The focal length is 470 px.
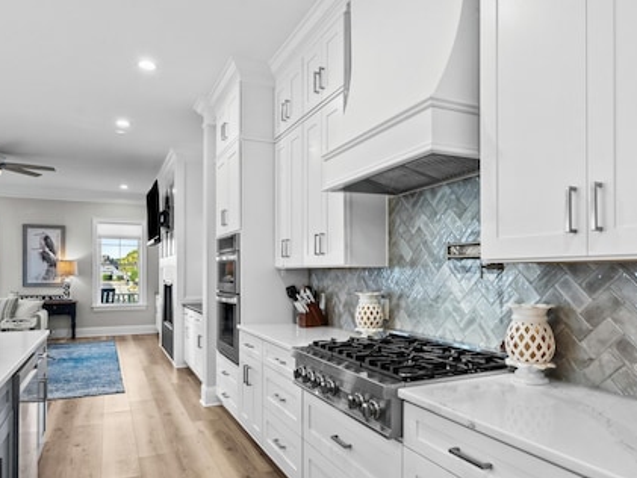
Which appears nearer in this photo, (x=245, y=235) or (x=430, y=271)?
(x=430, y=271)

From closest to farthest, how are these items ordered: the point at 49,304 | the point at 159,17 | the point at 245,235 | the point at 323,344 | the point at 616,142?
the point at 616,142 → the point at 323,344 → the point at 159,17 → the point at 245,235 → the point at 49,304

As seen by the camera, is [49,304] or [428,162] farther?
[49,304]

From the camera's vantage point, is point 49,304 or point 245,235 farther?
point 49,304

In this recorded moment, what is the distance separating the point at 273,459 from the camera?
2.77m

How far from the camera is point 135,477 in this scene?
276 centimetres

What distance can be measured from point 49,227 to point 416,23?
8.66 m

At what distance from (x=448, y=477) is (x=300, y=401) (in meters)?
1.15

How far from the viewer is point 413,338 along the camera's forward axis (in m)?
2.45

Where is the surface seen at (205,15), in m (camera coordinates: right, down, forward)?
(-0.69, -1.36, 3.01)

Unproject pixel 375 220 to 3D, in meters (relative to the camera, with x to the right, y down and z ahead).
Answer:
(0.33, -0.10, 2.75)

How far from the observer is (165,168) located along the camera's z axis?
697 cm

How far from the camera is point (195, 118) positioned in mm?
4955

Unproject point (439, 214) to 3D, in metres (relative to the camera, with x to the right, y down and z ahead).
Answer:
(0.60, -0.12, 2.36)

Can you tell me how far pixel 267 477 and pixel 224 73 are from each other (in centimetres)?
294

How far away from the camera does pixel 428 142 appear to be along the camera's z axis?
1.68m

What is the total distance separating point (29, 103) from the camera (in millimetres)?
4501

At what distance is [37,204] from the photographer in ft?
28.7

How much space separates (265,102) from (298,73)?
511 millimetres

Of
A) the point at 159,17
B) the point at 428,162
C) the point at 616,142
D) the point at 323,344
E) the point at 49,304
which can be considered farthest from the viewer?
the point at 49,304

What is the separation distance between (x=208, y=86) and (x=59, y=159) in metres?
3.69

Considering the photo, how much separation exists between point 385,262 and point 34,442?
6.92 ft

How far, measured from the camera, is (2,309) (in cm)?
687
